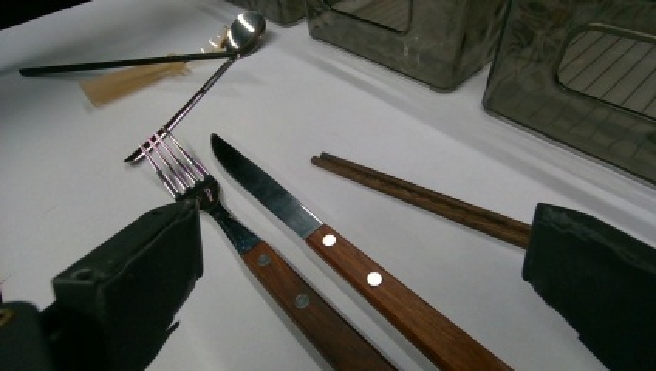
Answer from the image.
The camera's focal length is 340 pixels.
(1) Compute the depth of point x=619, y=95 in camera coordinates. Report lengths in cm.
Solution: 19.5cm
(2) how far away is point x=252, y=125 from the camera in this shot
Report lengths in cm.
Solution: 22.5cm
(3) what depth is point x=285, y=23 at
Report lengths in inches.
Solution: 12.6in
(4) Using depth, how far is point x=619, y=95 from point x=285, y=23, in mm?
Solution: 266mm
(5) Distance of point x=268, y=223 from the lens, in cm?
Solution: 17.0cm
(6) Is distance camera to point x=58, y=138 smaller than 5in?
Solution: No
